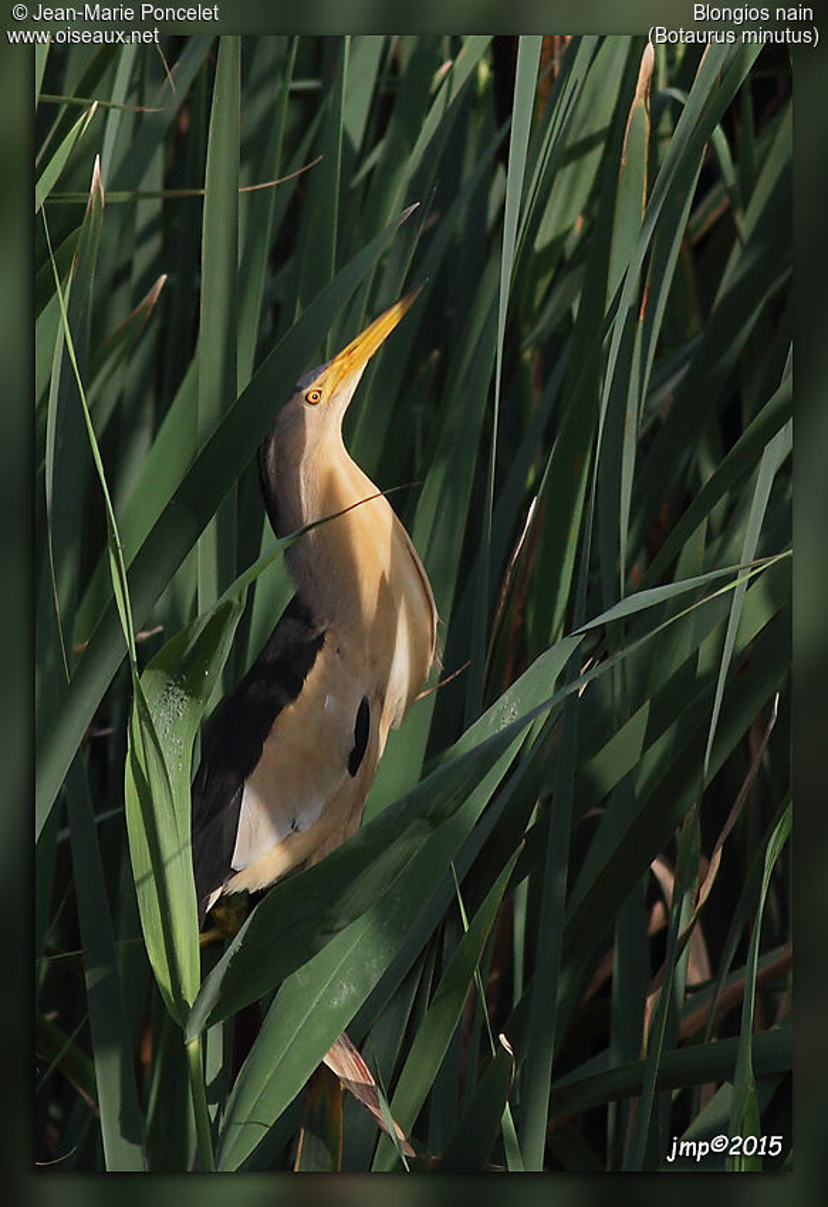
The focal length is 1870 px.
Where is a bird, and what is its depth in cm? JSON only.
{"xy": [316, 649], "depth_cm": 73.6}
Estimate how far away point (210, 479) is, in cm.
69.0
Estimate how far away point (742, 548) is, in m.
0.737
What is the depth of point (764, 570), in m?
0.740
